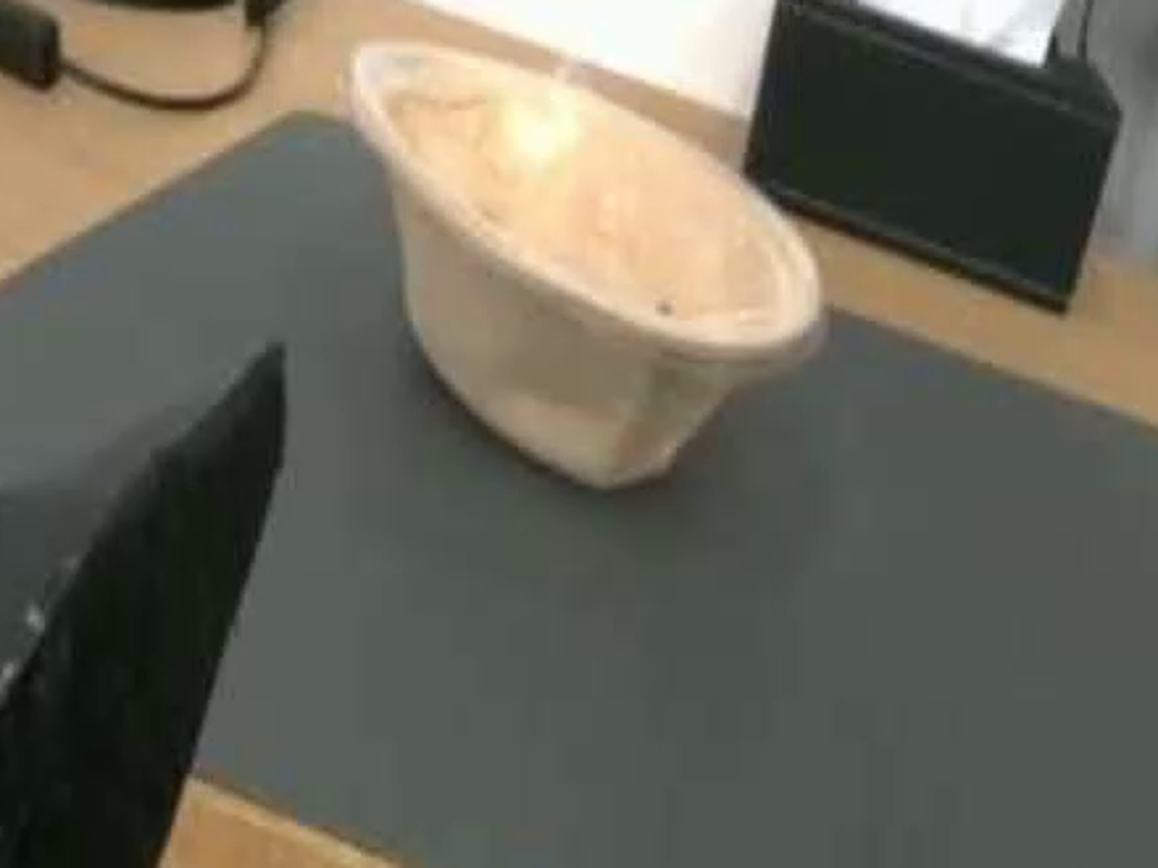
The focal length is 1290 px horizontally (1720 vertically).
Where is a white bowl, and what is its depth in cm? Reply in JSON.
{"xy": [627, 351], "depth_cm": 38.1}
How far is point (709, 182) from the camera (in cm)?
49.7
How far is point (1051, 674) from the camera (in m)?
0.420
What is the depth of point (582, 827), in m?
0.315
